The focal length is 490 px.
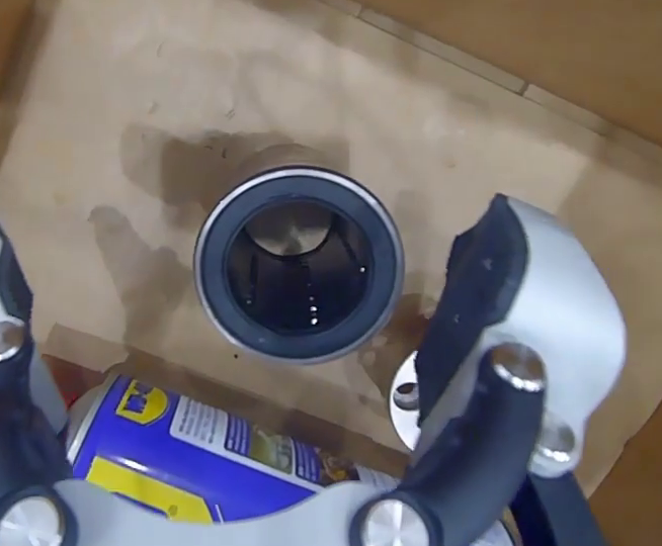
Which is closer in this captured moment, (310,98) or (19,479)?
(19,479)

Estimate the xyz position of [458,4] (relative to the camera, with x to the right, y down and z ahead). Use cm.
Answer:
(3.6, -7.5, 13.4)

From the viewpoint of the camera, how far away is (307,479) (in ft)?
0.557

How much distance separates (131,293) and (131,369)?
34 millimetres

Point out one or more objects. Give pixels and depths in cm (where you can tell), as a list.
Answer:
- ring [301,278]
- can [231,447]: 16.6 cm
- small disc [406,395]

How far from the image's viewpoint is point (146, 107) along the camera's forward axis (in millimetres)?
167

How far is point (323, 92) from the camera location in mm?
172

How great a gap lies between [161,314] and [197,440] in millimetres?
55

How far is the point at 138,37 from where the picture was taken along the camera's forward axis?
159mm

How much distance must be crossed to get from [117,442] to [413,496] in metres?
0.118

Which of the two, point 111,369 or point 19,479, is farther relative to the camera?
point 111,369

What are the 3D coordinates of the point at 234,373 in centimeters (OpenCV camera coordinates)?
(-4.1, 4.2, 20.3)

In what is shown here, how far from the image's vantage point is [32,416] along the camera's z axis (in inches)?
2.95

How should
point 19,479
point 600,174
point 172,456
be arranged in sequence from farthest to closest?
1. point 600,174
2. point 172,456
3. point 19,479

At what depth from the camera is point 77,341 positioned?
0.193 metres

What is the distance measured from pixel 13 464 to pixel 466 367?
0.070 m

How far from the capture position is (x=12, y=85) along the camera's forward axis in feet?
0.524

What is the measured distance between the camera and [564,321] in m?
0.082
